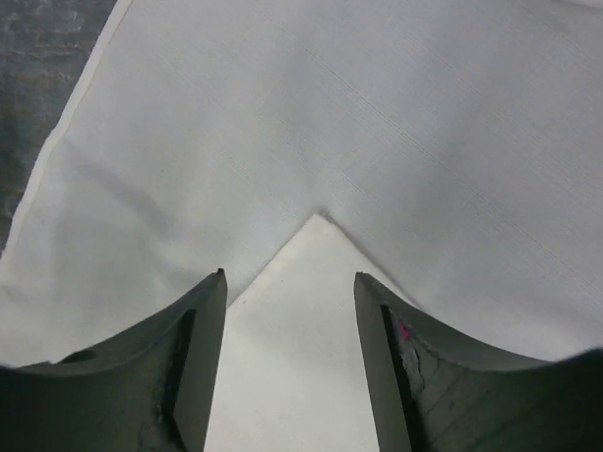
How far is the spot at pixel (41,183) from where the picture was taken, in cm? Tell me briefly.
Somewhere near 28.4 cm.

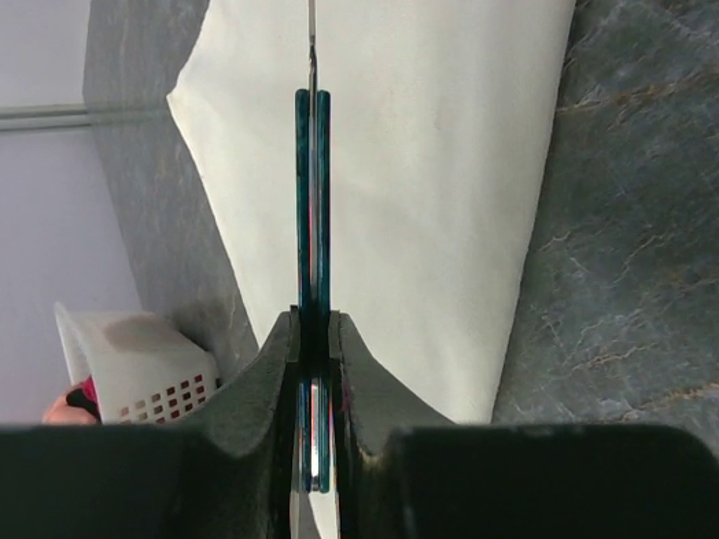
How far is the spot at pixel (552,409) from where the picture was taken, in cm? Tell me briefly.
Somewhere near 18.8 cm.

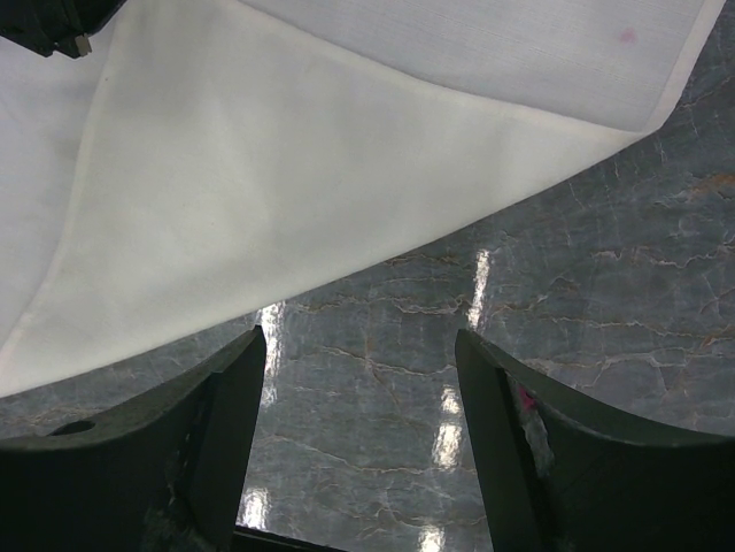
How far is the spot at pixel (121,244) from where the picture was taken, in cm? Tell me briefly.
Somewhere near 29.6 cm.

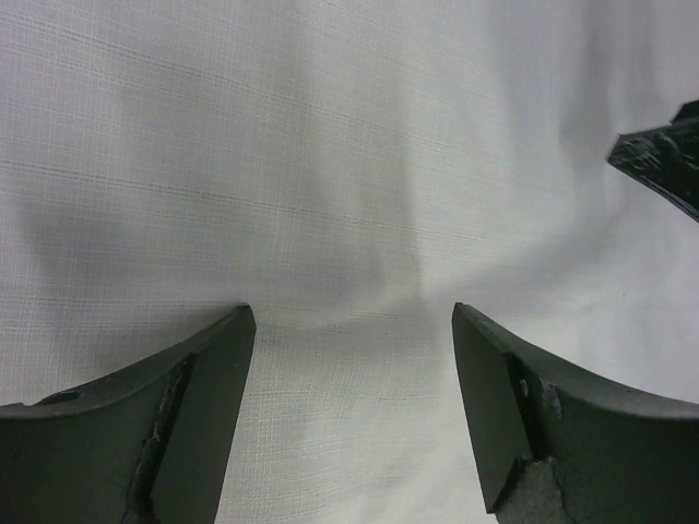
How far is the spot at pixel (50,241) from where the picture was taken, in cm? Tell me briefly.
Somewhere near 12.2 cm.

